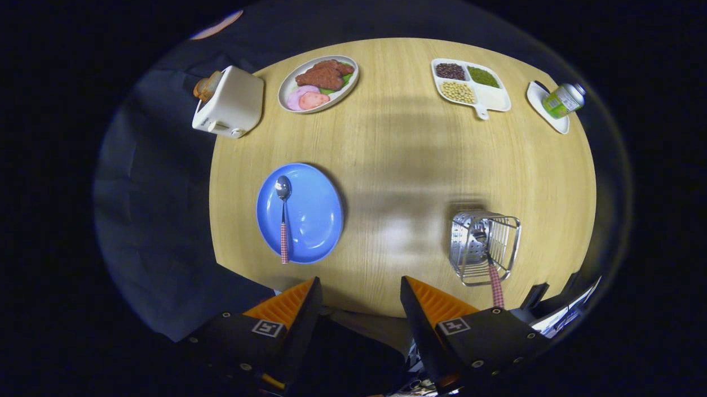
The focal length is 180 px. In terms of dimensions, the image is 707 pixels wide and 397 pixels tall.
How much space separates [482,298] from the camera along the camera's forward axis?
24.7 cm

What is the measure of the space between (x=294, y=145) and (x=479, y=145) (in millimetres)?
363

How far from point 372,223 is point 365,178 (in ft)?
0.302

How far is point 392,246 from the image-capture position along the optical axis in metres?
0.306

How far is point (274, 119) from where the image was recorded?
0.394 metres

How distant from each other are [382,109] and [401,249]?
29.6 centimetres

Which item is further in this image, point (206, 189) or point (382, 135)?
point (206, 189)

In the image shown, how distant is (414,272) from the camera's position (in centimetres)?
29.4

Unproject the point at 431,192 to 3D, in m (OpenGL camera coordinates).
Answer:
(0.126, 0.012, -0.284)

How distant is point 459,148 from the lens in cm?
26.6

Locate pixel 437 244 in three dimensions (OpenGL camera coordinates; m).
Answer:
(0.141, -0.088, -0.281)

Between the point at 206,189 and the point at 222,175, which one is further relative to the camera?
the point at 206,189

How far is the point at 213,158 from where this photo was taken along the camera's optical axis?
479mm

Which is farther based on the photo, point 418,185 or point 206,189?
point 206,189

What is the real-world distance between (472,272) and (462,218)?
0.132 metres

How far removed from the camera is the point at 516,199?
0.758 ft

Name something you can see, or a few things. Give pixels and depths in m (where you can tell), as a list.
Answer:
- red checked handle [494,284]: 0.149 m
- green can [562,101]
- spoon [283,219]: 0.350 m
- white toaster [229,103]: 0.292 m
- blue plate [311,216]: 0.346 m
- wooden table [401,154]: 0.299 m

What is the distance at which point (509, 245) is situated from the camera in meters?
0.234
